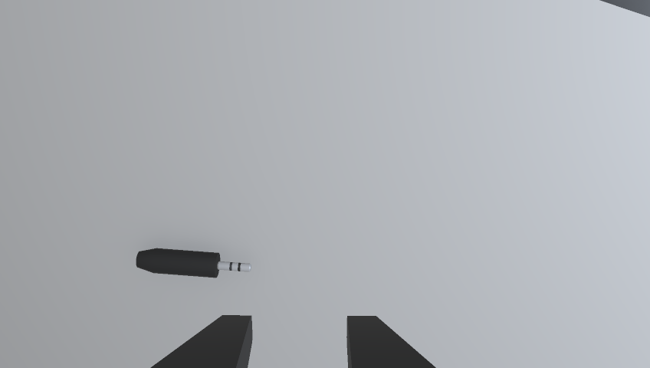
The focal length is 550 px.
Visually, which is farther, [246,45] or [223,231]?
[223,231]

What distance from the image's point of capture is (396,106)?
0.215 metres

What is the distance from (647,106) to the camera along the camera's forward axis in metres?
0.212

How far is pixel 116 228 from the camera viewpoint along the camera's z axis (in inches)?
9.18

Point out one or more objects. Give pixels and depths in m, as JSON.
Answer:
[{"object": "plug", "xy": [185, 263], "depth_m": 0.226}]

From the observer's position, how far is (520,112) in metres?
0.214

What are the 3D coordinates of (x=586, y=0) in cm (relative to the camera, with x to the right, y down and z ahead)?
(9.6, -6.7, 20.2)

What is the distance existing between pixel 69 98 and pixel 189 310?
0.102m

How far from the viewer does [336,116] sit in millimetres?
217

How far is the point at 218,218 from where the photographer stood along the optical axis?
0.756 feet

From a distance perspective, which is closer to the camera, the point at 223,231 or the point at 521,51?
the point at 521,51

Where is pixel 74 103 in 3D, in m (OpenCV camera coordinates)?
(-0.099, -0.032, 0.218)

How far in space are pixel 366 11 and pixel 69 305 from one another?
0.587 ft

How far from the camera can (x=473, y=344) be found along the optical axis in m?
0.244

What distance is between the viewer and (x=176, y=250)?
23.0 centimetres

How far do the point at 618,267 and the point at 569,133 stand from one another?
63mm

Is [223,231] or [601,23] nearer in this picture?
[601,23]

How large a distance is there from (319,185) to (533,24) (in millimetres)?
102
